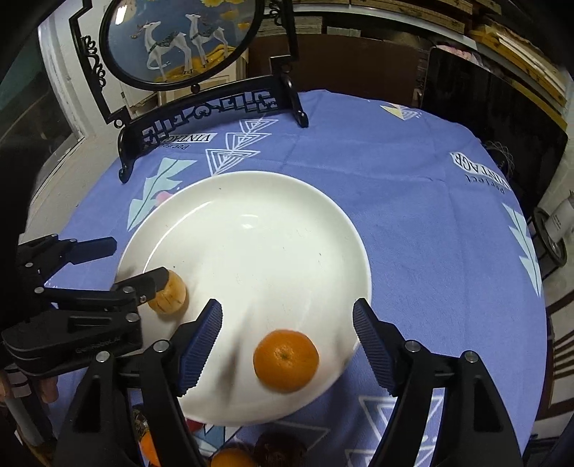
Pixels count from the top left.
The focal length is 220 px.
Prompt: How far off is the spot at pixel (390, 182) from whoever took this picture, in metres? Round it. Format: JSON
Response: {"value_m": 0.27}

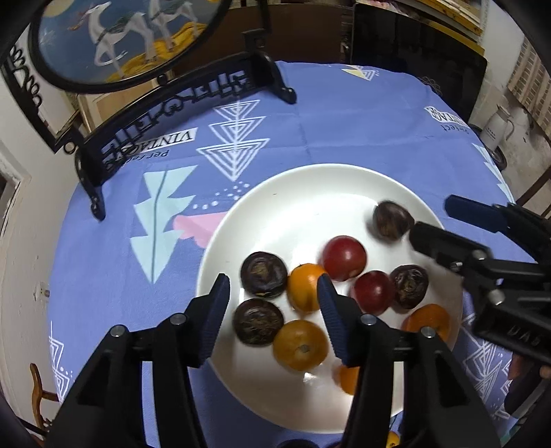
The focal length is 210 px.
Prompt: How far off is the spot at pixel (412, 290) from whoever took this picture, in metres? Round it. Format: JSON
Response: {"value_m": 0.15}

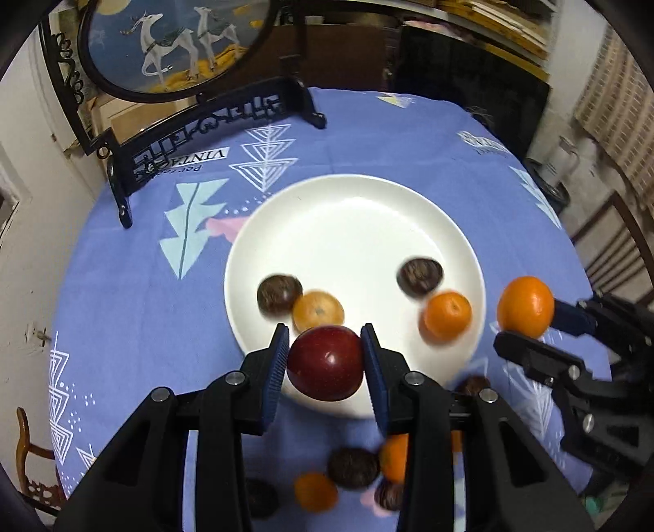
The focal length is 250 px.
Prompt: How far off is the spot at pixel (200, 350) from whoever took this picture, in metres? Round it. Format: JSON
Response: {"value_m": 0.21}

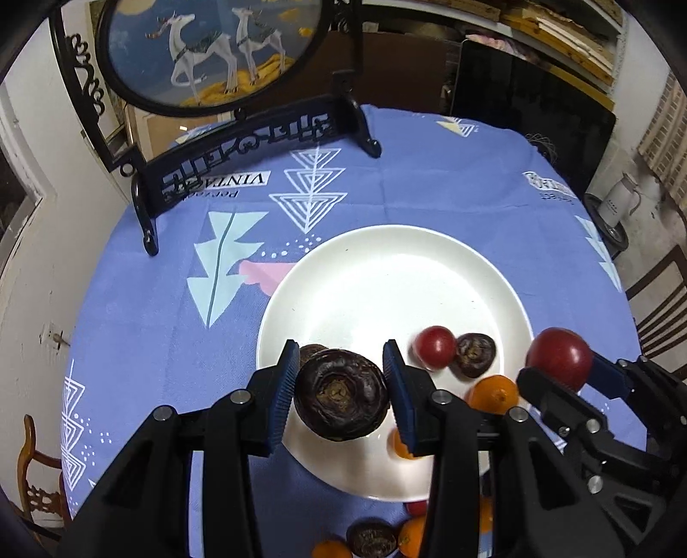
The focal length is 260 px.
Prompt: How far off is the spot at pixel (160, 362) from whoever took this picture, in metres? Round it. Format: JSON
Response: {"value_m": 0.23}

